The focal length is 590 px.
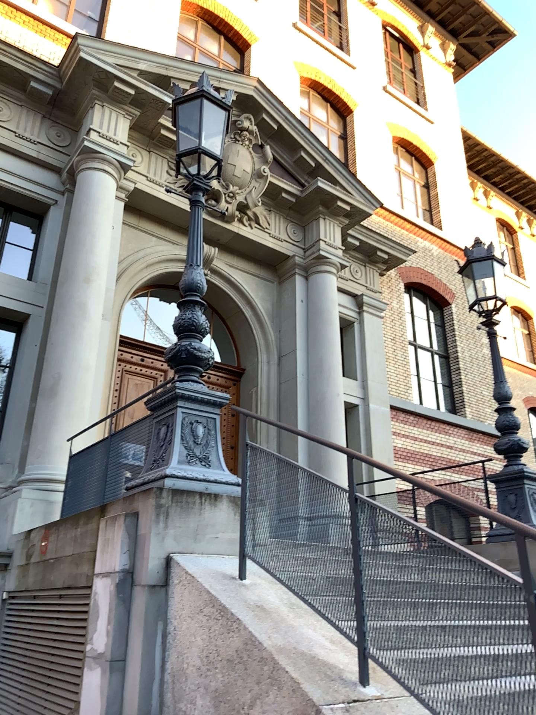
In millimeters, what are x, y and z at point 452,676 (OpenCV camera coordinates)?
(648, 1139, 2074)

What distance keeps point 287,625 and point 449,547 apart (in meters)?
1.08

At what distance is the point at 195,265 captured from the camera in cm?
485

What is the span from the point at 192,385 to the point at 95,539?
4.05 feet

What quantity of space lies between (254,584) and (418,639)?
1.28m

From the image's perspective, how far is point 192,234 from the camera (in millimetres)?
4871

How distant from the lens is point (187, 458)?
4.05 metres

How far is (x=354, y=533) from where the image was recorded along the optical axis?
2.72 m

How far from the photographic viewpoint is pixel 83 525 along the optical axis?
13.5 feet

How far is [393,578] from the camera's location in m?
2.44

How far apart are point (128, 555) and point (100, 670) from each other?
62cm

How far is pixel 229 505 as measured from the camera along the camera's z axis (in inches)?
153

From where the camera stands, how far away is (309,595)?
116 inches

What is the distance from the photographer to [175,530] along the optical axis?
3607 mm

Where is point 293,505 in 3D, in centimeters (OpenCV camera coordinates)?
(14, 84, 320)

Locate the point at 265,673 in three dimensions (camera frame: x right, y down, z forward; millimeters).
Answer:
(-7, 1399, 2568)

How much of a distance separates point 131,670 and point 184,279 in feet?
9.11
